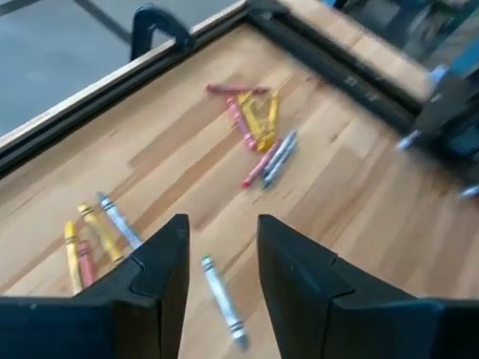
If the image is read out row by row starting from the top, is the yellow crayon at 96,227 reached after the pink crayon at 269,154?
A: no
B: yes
B
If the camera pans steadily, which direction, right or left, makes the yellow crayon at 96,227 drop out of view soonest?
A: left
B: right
B
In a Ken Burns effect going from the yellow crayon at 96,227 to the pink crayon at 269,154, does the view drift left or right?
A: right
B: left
A
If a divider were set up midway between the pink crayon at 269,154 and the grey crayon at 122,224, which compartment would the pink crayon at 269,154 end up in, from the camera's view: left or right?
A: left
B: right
B
